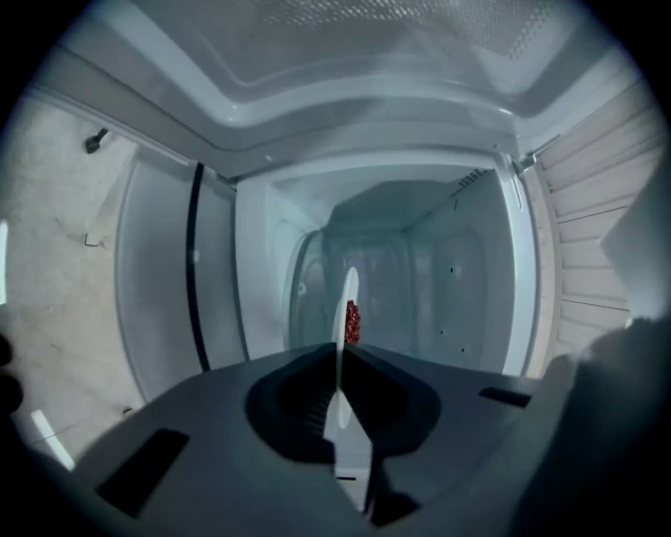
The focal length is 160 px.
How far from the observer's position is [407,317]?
33.8cm

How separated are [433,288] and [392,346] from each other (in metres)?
0.190

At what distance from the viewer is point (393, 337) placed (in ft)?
1.131

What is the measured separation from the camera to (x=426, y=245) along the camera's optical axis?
24.6 cm

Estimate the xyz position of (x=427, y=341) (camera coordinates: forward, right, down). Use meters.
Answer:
(0.265, 0.172, 0.143)

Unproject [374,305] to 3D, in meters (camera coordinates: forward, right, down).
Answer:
(0.351, 0.085, 0.088)

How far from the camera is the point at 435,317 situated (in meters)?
0.236

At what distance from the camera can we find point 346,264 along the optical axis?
354 millimetres

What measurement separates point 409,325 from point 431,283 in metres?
0.141

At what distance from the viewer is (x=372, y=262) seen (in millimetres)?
348

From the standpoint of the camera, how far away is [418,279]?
0.958ft

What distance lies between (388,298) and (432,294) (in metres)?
0.114

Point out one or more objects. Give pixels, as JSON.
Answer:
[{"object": "plate", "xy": [346, 297]}]

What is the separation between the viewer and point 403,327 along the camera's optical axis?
1.118 ft

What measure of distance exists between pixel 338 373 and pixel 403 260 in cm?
29.4
